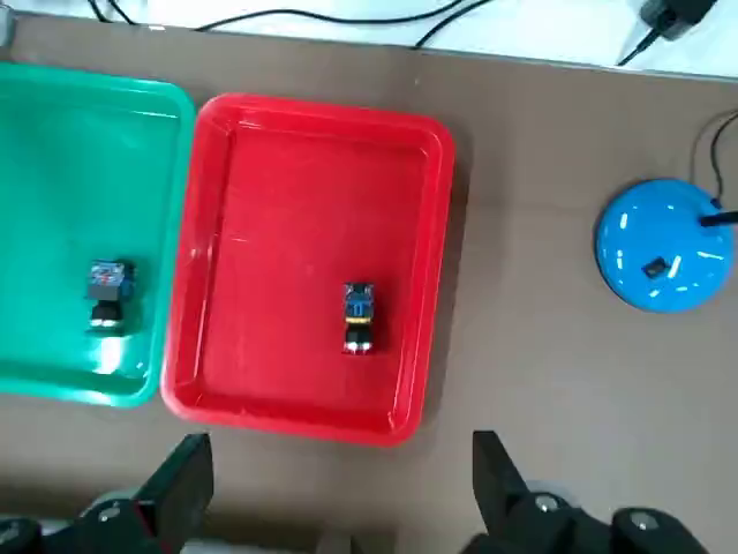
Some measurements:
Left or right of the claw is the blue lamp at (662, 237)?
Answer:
Right.
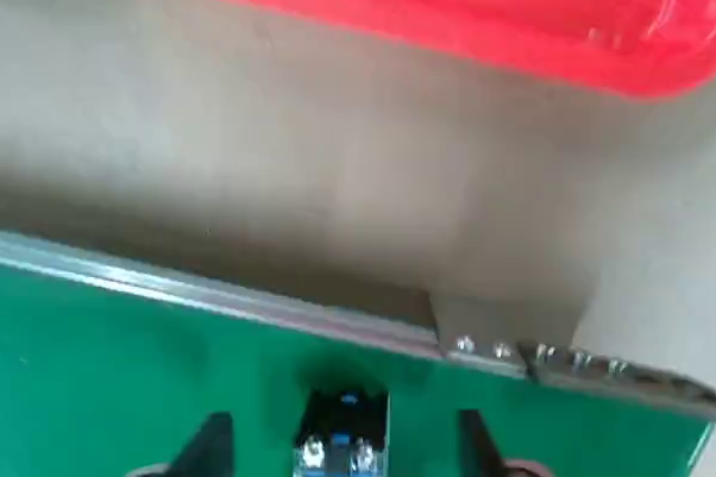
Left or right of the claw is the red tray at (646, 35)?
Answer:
Right.
